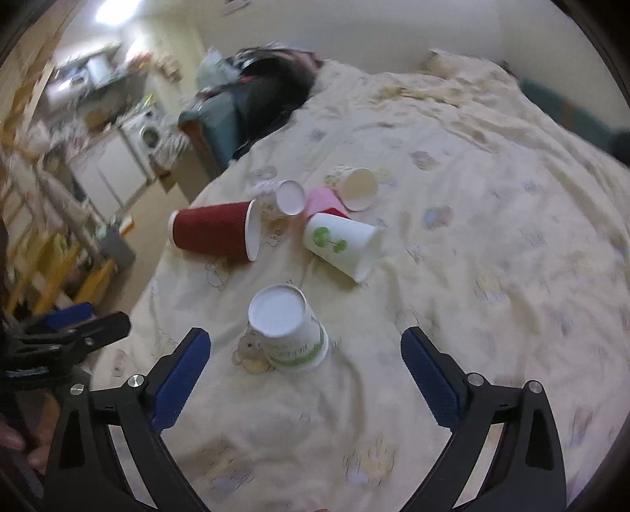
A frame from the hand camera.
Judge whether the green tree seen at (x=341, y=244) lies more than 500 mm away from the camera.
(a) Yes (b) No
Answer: (b) No
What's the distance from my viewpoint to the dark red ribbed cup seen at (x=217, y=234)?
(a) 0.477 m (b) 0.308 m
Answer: (b) 0.308 m
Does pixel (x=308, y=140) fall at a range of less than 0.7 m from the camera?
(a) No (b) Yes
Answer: (b) Yes
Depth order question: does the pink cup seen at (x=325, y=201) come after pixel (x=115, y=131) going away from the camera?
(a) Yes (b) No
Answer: (b) No
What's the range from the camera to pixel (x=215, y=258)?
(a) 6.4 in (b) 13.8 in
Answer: (b) 13.8 in
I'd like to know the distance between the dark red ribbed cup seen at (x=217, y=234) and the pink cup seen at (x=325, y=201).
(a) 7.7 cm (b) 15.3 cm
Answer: (b) 15.3 cm
